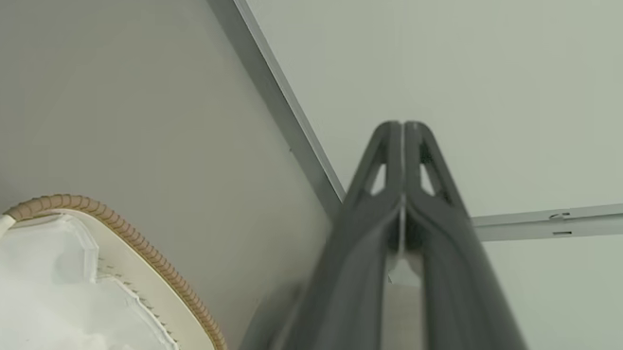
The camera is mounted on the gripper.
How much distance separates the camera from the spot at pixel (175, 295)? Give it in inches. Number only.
18.9
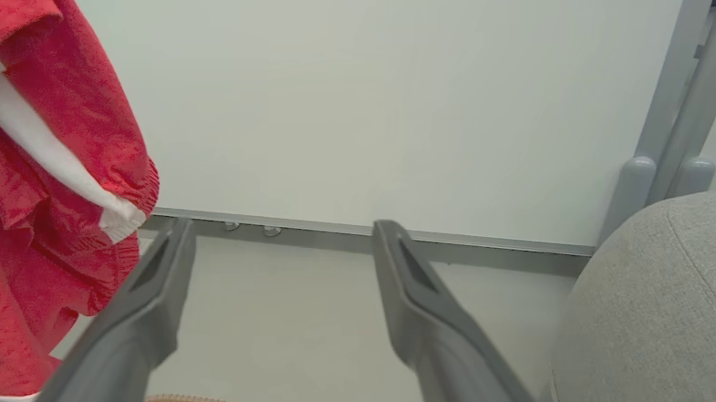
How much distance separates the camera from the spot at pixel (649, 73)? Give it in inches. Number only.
24.1
